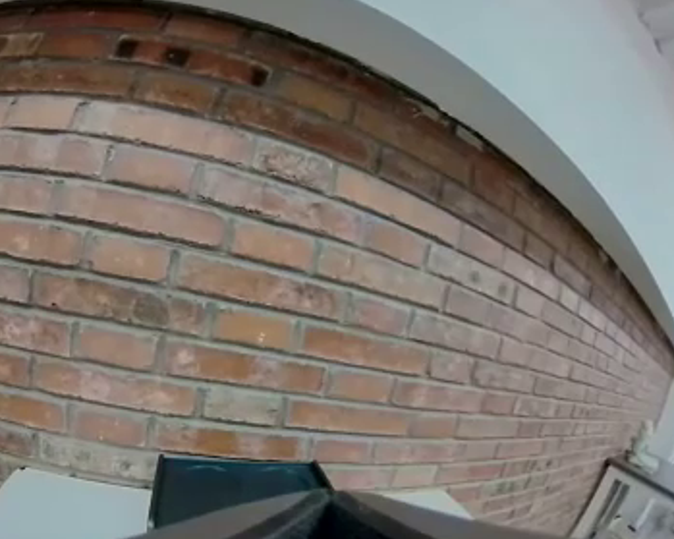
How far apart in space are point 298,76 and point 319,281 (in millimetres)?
307

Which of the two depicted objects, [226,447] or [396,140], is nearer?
[226,447]

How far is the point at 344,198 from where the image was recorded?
436mm

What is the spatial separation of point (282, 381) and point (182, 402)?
14.7 cm

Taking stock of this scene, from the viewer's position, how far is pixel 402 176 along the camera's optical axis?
18.58 inches

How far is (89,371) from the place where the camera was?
0.985 feet

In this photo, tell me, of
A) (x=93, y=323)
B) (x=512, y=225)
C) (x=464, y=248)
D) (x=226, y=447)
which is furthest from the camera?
(x=512, y=225)

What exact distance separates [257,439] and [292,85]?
52.5 centimetres

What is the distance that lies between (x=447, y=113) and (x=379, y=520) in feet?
1.768

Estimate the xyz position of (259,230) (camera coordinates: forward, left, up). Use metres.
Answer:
(0.393, 0.102, 0.054)

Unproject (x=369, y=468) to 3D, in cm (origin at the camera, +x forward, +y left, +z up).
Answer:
(43.6, -6.2, -35.0)

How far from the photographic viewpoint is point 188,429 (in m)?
0.339

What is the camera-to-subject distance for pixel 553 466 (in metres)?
0.674

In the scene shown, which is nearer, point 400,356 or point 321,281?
point 321,281

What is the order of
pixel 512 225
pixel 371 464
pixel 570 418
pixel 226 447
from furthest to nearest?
pixel 570 418
pixel 512 225
pixel 371 464
pixel 226 447

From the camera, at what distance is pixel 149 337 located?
0.334 meters

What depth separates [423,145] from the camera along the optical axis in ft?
1.601

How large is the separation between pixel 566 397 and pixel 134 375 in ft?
3.394

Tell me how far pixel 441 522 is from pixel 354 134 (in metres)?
0.473

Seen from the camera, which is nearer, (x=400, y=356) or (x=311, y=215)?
(x=311, y=215)

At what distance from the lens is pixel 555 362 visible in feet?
2.078

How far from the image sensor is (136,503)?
274mm

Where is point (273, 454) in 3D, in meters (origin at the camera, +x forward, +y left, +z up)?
(0.379, 0.099, -0.281)
